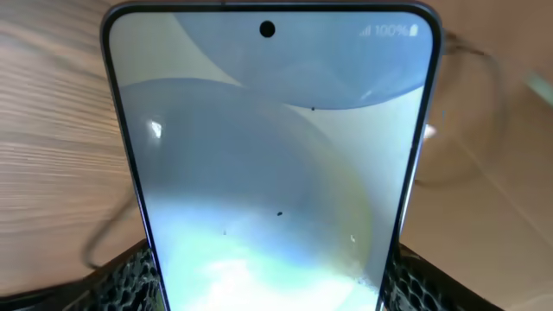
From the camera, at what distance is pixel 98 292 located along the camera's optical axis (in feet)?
0.205

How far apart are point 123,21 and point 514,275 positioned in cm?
94.3

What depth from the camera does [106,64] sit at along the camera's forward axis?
0.206 feet

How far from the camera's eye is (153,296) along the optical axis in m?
0.087

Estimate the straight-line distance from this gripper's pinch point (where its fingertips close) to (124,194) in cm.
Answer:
23.7

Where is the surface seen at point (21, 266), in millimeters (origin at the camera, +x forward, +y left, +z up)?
(298, 275, -118)

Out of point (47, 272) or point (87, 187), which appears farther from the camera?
point (47, 272)

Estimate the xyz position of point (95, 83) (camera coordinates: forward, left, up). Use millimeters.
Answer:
(168, 110, 44)

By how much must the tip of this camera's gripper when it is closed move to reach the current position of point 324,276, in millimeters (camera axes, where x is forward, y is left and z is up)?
(-8, -16, -4)

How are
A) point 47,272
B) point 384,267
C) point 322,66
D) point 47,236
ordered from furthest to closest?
point 47,272 → point 47,236 → point 384,267 → point 322,66

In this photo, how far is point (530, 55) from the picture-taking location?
0.519 meters

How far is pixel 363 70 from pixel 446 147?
2.895 ft

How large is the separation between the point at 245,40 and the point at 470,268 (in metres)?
0.919

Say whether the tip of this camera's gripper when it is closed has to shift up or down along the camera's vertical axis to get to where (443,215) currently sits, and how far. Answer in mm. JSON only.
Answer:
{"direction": "down", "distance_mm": 135}

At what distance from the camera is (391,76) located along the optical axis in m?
0.062

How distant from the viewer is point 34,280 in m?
0.338

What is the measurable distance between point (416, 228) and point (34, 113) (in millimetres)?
898

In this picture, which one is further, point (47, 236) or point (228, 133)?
point (47, 236)

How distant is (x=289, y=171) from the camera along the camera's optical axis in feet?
0.241

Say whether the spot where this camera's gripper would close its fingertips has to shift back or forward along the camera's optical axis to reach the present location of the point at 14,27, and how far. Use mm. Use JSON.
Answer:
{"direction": "forward", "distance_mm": 32}

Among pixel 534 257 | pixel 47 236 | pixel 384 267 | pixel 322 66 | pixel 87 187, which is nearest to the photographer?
pixel 322 66

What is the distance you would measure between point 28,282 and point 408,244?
0.860 m

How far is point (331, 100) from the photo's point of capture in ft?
0.213

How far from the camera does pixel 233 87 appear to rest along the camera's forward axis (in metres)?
0.064

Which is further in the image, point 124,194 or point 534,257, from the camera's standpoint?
point 534,257

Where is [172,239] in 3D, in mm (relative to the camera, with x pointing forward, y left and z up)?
(83, 31, -25)

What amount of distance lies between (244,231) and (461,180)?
87.2cm
